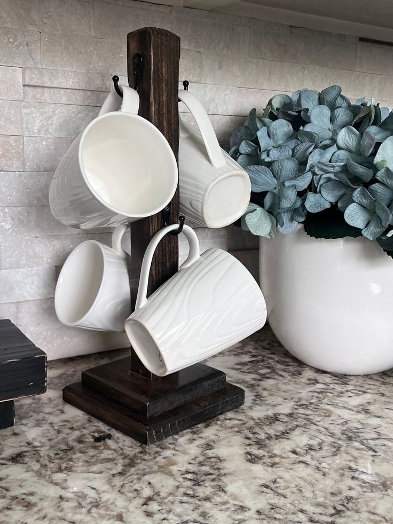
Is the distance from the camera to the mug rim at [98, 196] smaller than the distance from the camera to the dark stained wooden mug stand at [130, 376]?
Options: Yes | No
Yes
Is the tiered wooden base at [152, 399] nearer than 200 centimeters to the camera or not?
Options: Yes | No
Yes
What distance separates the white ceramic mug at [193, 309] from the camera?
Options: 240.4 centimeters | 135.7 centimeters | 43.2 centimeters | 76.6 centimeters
76.6 centimeters
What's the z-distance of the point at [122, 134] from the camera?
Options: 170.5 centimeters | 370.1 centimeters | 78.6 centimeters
78.6 centimeters
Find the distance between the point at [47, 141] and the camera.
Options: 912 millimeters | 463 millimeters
912 millimeters
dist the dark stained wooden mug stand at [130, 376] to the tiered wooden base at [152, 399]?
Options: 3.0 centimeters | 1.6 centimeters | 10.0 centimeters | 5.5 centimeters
5.5 centimeters
